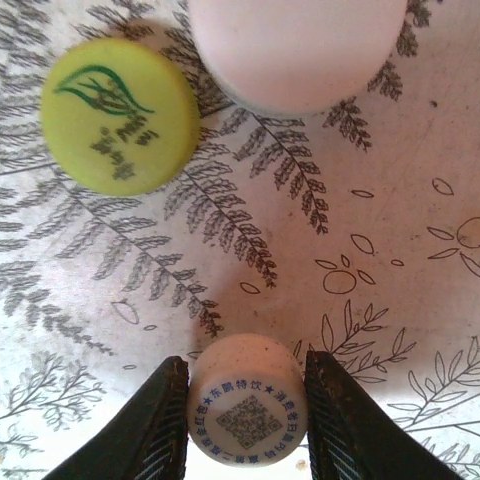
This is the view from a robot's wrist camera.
From the camera's view, which side of the yellow-green cap at pixel [120, 114] should I push, right or left, to slide it toward the white cap at pixel [247, 395]? Answer in JSON.
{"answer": "left"}
If the camera wanted to lean toward the yellow-green cap at pixel [120, 114], which way would it lean, right or left? Answer in JSON.
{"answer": "left"}
